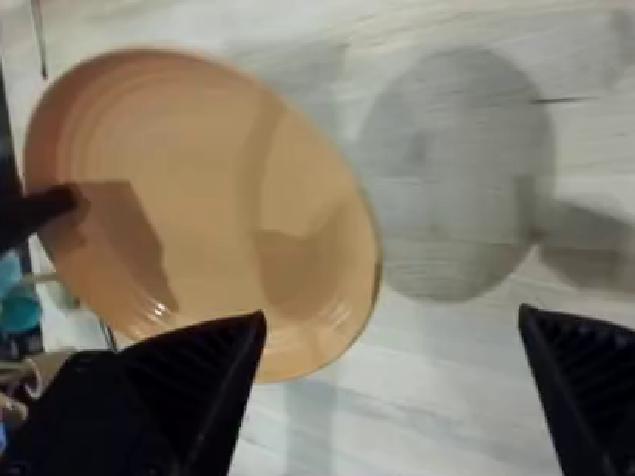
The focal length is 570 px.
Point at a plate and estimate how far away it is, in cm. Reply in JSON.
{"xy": [217, 231], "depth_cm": 27.7}
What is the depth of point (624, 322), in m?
0.346
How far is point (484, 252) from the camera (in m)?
0.395
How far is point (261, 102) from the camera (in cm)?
22.4
